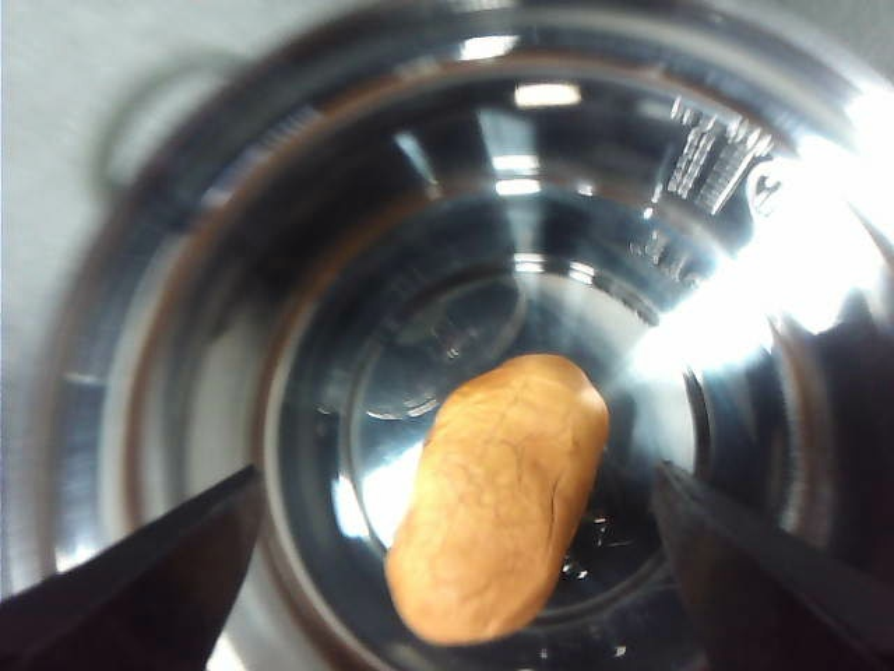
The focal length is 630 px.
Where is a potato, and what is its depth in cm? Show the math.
Location: (502, 492)
Edge pixels: (415, 472), (576, 527)
Apparent size = sqrt((576 - 415)^2 + (527 - 472)^2) = 170 px
Actual size: about 4.7 cm
Depth = focal length * actual size / apparent size = 630 * 4.7 / 170 = 17.4 cm
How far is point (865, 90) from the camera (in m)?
0.141
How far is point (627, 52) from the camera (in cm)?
16.7
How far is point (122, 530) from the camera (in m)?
0.170
